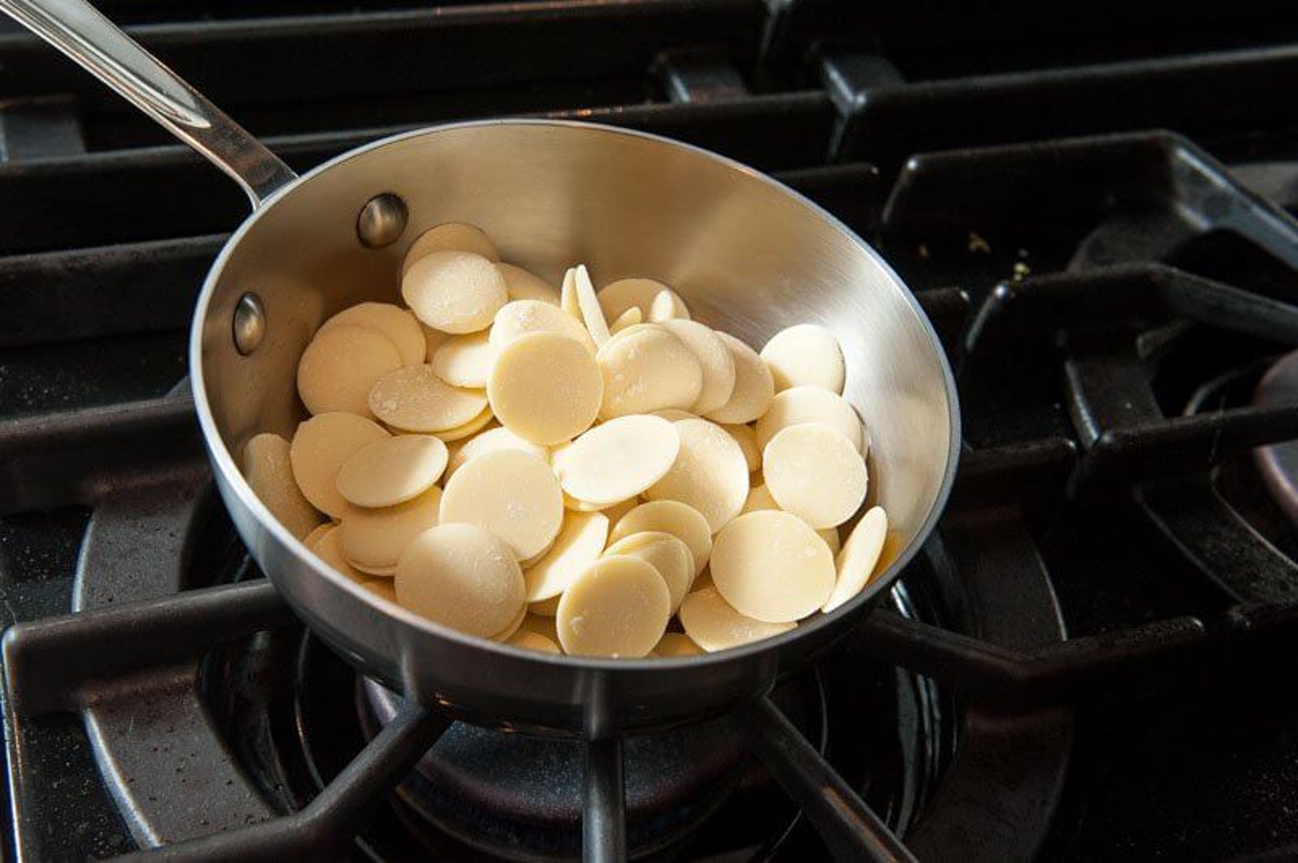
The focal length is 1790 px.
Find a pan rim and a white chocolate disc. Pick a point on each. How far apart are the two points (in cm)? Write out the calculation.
Pan rim: pixel (487, 644), depth: about 36.1 cm
White chocolate disc: pixel (461, 579), depth: about 42.4 cm
Difference across the image: about 1.4 cm
Depth difference = 42.4 - 36.1 = 6.3 cm
Straight-line distance = sqrt(difference across the image^2 + depth difference^2) = sqrt(1.4^2 + 6.3^2) = 6.5 cm
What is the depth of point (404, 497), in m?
0.449
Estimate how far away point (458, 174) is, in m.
0.494
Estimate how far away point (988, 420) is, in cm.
52.3
